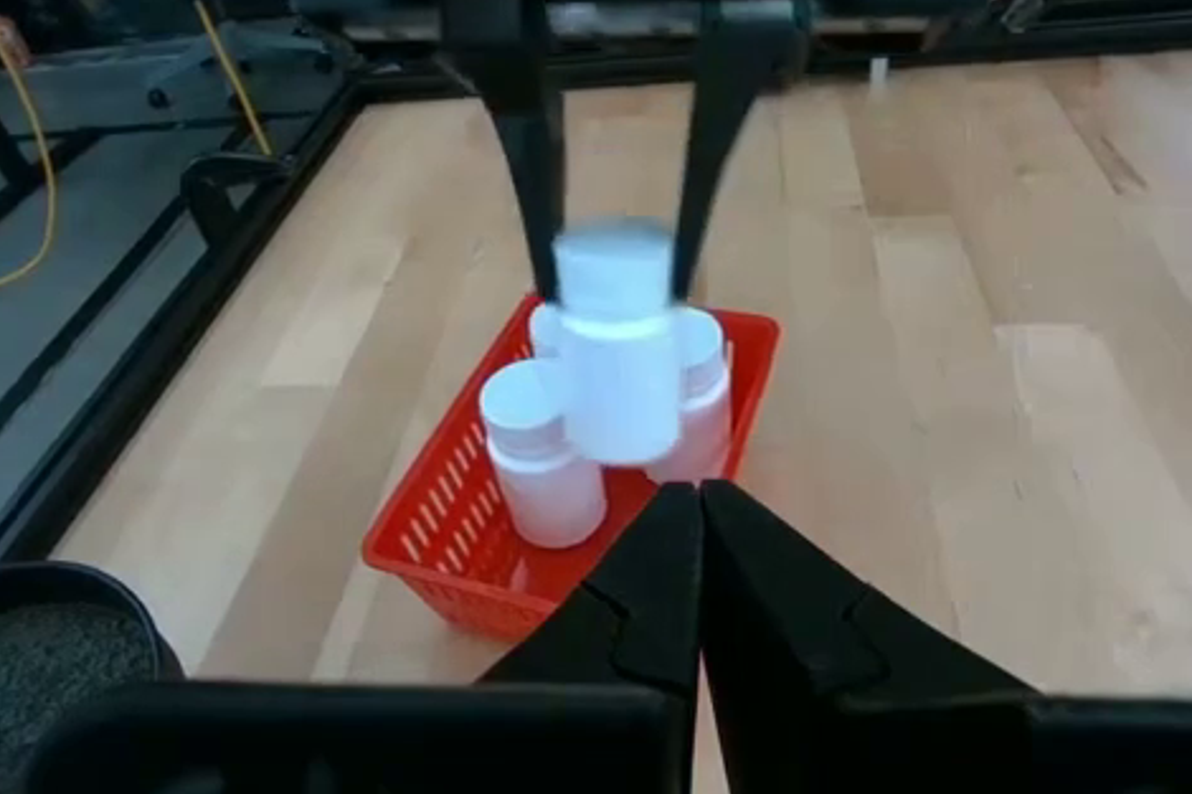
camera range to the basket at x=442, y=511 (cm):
31.0
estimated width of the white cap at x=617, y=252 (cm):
3.3
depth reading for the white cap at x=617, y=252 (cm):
24.1
